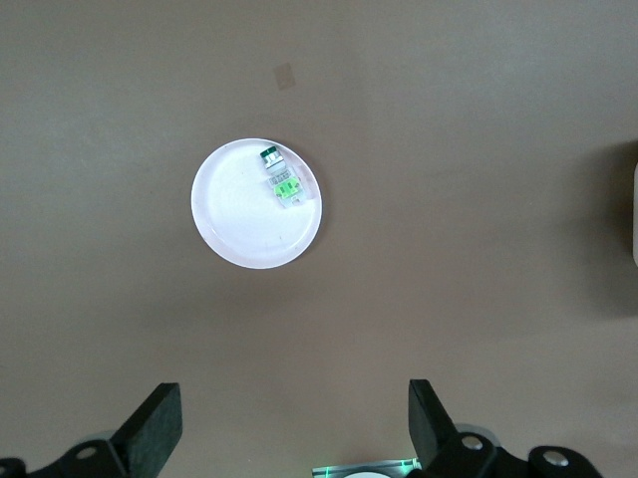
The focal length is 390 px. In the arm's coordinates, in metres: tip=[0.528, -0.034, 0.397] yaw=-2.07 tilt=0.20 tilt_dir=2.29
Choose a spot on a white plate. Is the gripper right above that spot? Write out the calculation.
White plate: at (242, 221)
Spot straight below the gripper: (334, 208)
Offset right in the image ≈ -0.133 m
Offset up in the image ≈ -0.018 m
Image right, in the arm's axes = (cos(yaw), sin(yaw)) = (cos(-2.07), sin(-2.07)) = (-0.479, -0.878)
Image up, in the arm's axes = (-sin(yaw), cos(yaw)) = (0.878, -0.479)
Move = offset right × image right + offset up × image up = -0.133 × (-0.479, -0.878) + (-0.018) × (0.878, -0.479) = (0.048, 0.125) m
New position = tip + move = (0.528, -0.034) + (0.048, 0.125) = (0.576, 0.091) m
Distance to move = √(0.048² + 0.125²) = 0.134 m
Lined up (within 0.02 m)? 0.134 ≥ 0.02, so no
